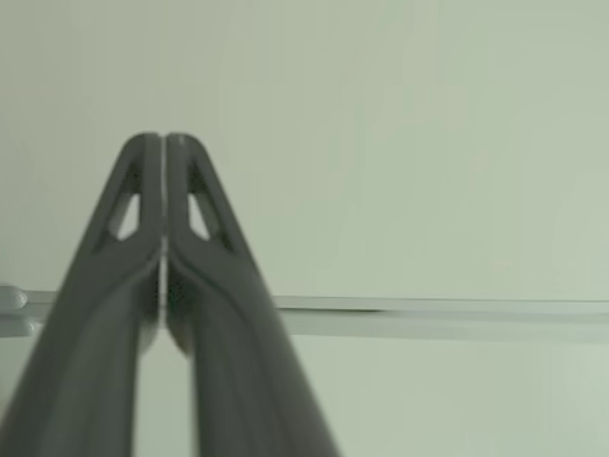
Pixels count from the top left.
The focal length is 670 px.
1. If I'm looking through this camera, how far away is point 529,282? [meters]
0.938 meters, roughly.
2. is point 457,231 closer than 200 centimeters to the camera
yes
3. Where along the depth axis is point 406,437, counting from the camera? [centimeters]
Approximately 120.9 centimeters.
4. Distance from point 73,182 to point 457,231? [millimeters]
Around 458 millimeters.
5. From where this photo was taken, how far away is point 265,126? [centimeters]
About 70.8 centimeters.
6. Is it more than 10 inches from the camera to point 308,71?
yes
